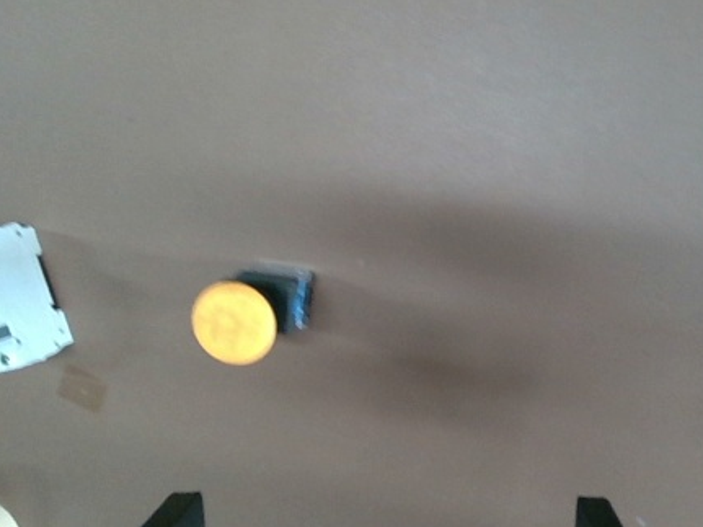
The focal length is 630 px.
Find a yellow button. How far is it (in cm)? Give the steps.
Position in the image: (232, 317)
Opposite edges: (193, 323), (276, 323)
Size in pixels = 276 - 193 = 83 px
Actual size ≈ 3.9 cm
Distance from the camera = focal length * actual size / size in pixels = 630 * 3.9 / 83 = 29.6 cm
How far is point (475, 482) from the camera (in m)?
0.38
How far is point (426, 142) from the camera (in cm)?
34.4
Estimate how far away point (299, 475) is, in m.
0.39
